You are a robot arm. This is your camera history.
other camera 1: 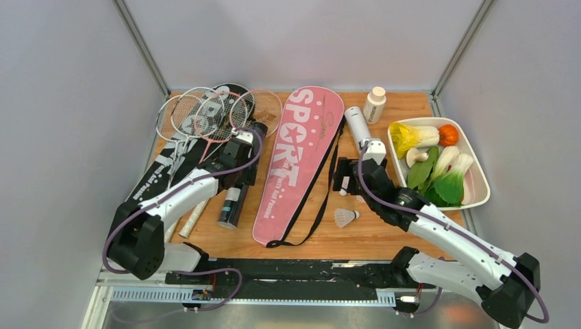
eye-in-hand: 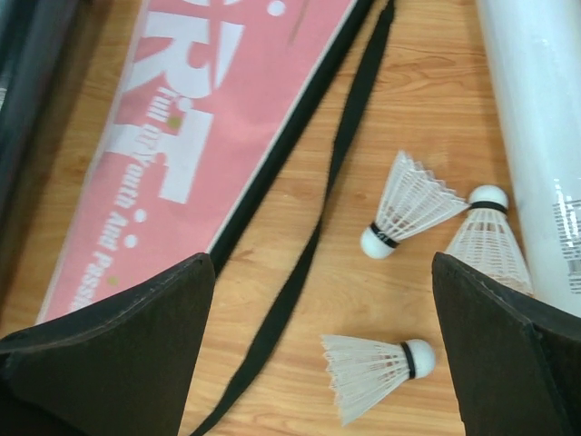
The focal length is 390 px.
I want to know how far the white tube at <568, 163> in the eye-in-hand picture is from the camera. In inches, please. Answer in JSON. {"estimate_in": 8.9}
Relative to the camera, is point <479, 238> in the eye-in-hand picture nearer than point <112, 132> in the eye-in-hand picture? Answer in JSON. {"estimate": true}
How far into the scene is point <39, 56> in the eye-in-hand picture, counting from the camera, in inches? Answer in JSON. {"estimate_in": 13.6}
